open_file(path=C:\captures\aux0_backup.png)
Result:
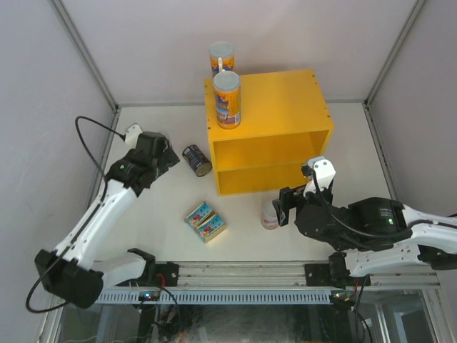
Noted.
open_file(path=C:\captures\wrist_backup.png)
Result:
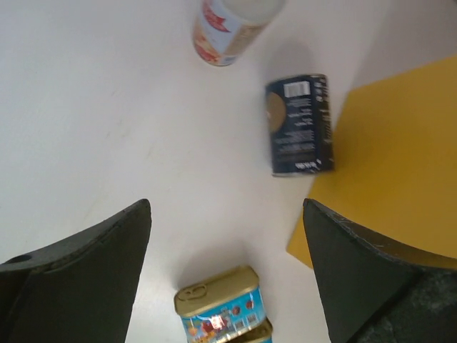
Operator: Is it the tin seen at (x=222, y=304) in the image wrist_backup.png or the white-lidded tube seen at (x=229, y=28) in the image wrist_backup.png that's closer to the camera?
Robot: white-lidded tube
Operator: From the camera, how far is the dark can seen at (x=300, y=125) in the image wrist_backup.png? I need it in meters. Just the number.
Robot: 0.296
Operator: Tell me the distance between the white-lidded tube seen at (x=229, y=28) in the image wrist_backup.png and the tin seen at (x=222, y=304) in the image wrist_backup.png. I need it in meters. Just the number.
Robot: 0.275
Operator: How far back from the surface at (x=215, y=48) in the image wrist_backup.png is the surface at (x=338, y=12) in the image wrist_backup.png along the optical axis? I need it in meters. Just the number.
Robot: 0.093
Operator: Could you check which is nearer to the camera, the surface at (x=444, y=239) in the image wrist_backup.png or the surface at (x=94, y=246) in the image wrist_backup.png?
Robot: surface at (x=94, y=246) in the image wrist_backup.png
